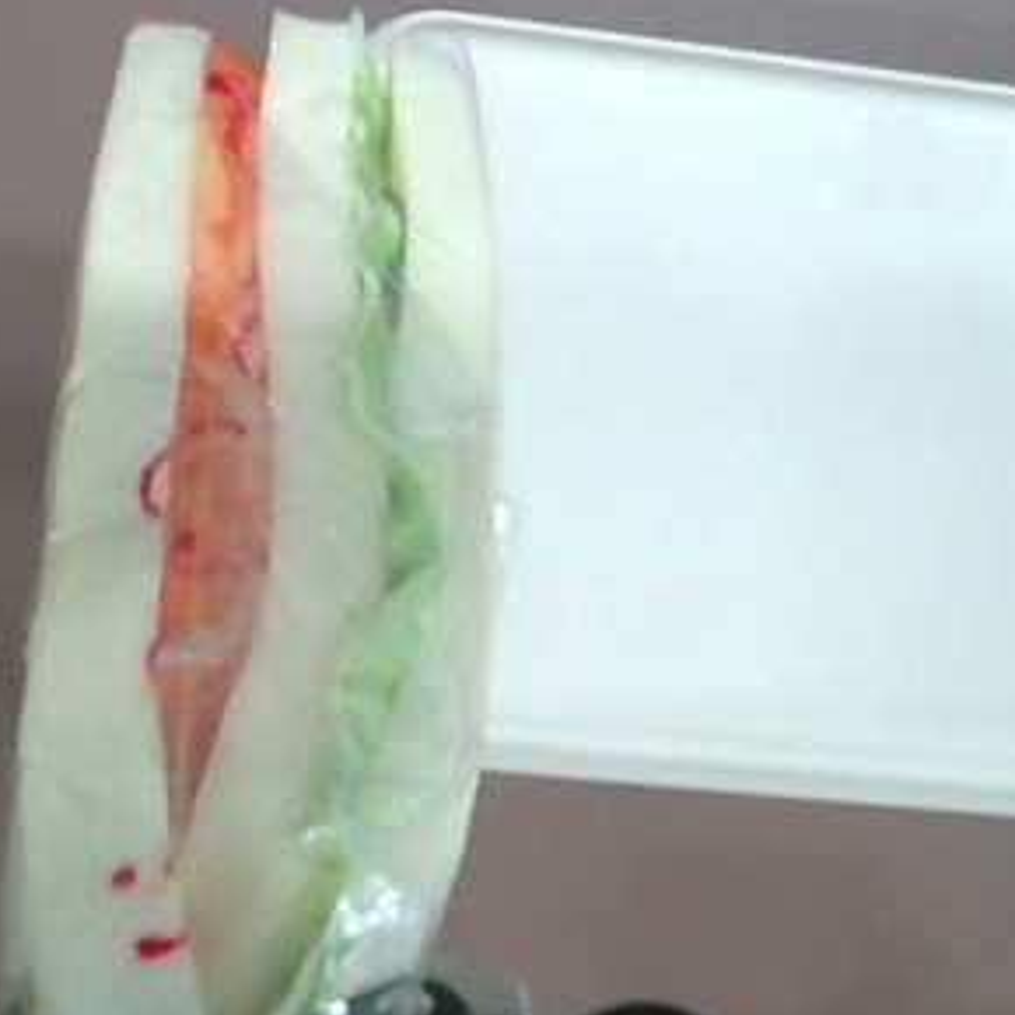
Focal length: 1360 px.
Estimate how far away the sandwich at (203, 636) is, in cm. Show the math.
True span ≈ 3.7 cm
Endpoints: (33, 621), (483, 662)
Apparent span = √((483 − 33)² + (662 − 621)²) = 452 px
Depth = focal length × true span ÷ apparent span = 1360 × 3.7 ÷ 452 = 11.1 cm
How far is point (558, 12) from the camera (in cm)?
45.3
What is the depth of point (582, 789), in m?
0.519
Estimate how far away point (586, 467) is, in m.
0.488
